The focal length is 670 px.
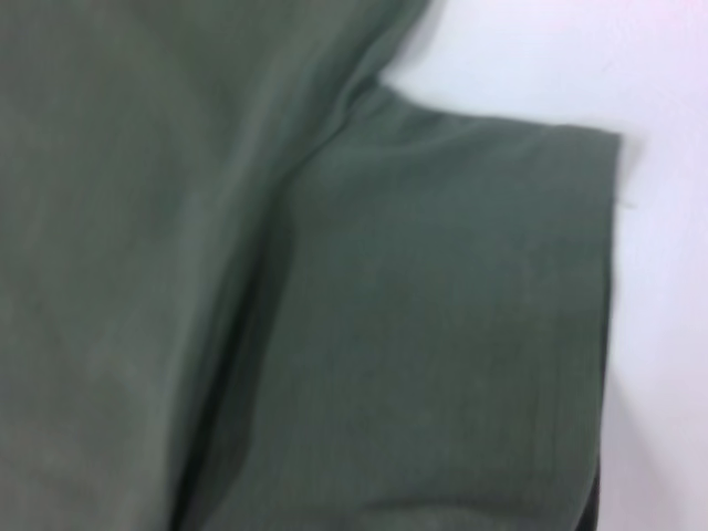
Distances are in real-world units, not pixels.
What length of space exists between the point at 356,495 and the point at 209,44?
0.183 meters

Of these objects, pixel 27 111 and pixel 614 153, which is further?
pixel 27 111

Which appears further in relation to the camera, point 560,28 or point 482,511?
point 560,28

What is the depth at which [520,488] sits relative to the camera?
8.64 inches

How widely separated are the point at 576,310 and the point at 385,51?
12.0cm

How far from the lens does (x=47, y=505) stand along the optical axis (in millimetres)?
241

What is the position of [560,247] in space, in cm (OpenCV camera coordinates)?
(7.0, -0.7, 23.5)

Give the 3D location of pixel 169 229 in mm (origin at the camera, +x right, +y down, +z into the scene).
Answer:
(-73, -15, 256)

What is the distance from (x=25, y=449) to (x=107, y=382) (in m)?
0.039

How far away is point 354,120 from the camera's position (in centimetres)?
25.5

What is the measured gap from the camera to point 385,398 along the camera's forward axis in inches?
9.14

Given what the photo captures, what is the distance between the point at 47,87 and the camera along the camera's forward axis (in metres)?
0.281

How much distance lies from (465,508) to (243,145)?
0.495ft

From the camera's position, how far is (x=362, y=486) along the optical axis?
227mm

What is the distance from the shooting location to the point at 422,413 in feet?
0.751

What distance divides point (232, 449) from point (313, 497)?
0.033 metres

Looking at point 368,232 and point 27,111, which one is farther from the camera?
point 27,111

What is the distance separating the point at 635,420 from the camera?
0.218m

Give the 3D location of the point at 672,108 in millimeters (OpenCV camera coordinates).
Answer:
(109, -56, 236)

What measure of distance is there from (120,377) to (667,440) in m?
0.187

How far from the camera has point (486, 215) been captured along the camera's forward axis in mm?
242
